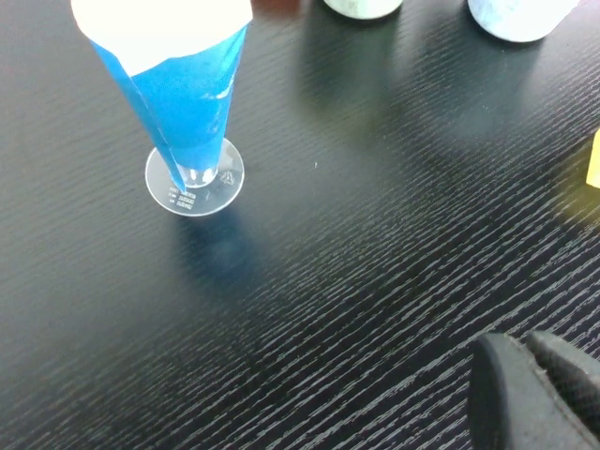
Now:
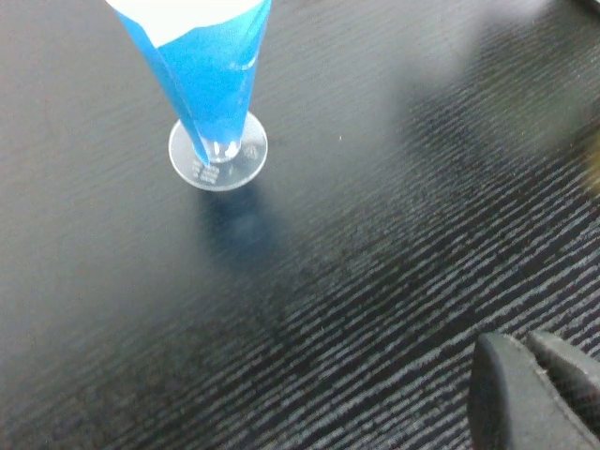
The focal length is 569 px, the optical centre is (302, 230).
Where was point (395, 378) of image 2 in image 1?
[370, 406]
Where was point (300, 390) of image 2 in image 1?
[276, 420]
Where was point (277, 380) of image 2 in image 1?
[252, 409]
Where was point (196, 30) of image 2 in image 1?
[170, 60]
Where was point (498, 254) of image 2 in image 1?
[470, 279]
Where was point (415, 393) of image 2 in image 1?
[391, 421]
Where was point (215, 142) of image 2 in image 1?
[191, 169]
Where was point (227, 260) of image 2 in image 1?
[203, 287]
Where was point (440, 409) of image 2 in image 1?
[415, 435]
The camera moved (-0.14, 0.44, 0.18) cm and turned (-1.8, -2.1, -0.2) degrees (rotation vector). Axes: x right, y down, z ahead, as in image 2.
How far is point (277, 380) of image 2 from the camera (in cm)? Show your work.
Match in image 1: (252, 409)
Lens distortion: small
Corrected for the turn = (252, 409) rotated by (1.8, 2.1, 0.2) degrees = (273, 389)
Disparity in y = 389 - 380 = 9 px, too small to triangulate
Depth ~ 26.2 cm
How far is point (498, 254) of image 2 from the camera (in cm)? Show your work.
Match in image 1: (470, 279)
Lens distortion: small
Corrected for the turn = (470, 279) rotated by (1.8, 2.1, 0.2) degrees = (492, 262)
Disparity in y = 262 - 254 = 8 px, too small to triangulate
Depth ~ 29.3 cm
